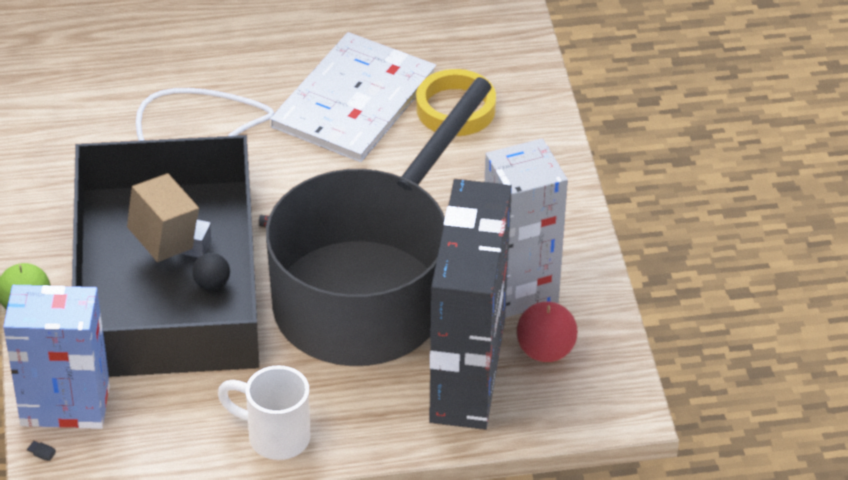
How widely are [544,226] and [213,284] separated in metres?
0.382

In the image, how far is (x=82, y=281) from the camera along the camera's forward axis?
2.664 meters

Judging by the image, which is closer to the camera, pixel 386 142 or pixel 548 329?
pixel 548 329

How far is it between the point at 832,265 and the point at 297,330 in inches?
56.09

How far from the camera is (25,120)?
286.0cm

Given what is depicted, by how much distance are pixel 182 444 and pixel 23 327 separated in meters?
0.222

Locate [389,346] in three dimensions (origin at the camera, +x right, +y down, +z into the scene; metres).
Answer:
(-0.038, 0.117, 2.568)

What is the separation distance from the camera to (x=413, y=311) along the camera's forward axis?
2.549 m

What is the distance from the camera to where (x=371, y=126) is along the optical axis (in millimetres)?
2837

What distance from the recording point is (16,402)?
8.160ft

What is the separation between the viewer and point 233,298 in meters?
2.648

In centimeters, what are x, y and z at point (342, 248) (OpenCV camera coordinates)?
(-9.4, 1.0, 270.5)

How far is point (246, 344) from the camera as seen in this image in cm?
254.8

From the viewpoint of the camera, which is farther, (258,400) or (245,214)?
(245,214)

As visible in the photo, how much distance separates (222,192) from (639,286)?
111.9 centimetres

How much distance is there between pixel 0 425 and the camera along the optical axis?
3500 millimetres

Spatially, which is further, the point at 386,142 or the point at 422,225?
the point at 386,142
